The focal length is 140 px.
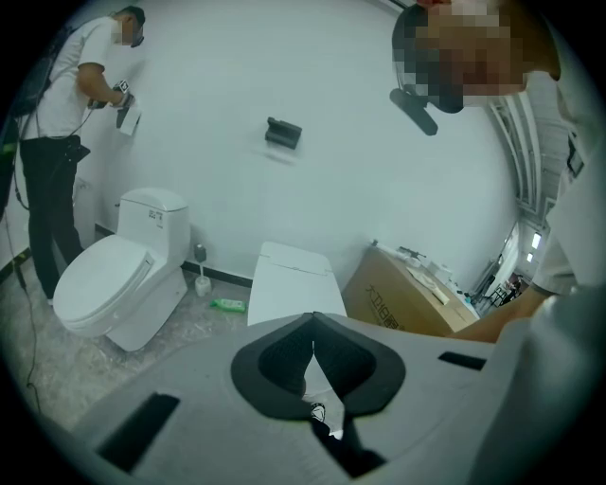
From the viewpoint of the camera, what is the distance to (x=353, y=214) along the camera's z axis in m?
0.87

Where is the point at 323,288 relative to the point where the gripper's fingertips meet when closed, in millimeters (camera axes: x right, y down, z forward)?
(66, 151, 509)

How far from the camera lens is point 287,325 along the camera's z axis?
0.09m

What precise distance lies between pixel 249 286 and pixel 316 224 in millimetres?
698

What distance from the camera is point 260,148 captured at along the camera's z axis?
0.65 metres

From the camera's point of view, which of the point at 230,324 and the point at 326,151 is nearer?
the point at 326,151

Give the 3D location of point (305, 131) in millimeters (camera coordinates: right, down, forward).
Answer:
(-7, -577, 630)

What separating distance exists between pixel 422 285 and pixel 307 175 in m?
0.90

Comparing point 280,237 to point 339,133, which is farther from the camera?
point 280,237

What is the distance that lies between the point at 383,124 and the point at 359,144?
20.3cm

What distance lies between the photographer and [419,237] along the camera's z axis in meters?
1.00

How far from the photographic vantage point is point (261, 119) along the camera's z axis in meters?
0.58

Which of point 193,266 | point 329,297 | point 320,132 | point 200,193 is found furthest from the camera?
point 193,266

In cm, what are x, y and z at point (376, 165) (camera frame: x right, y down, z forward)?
(41.0, -45.7, 73.5)

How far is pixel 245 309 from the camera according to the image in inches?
34.36

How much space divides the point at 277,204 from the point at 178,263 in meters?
0.63

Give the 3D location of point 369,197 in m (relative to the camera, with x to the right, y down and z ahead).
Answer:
(0.391, -0.281, 0.825)

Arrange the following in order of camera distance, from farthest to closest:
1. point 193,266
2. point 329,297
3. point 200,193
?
1. point 193,266
2. point 200,193
3. point 329,297

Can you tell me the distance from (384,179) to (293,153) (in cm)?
56.7

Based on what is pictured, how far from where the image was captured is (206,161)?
2.080ft

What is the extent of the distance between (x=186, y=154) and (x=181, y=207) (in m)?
0.35

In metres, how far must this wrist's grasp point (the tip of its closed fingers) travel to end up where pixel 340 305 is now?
0.51

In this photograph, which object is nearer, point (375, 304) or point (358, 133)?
point (358, 133)

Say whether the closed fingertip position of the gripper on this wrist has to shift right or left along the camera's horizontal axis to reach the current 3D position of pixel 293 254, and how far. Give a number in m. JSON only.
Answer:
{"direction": "left", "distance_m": 0.081}

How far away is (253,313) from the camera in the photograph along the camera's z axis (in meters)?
0.40

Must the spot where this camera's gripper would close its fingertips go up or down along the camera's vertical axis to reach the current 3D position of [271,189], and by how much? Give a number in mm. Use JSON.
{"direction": "up", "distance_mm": 346}

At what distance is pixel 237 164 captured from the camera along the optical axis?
66.8cm
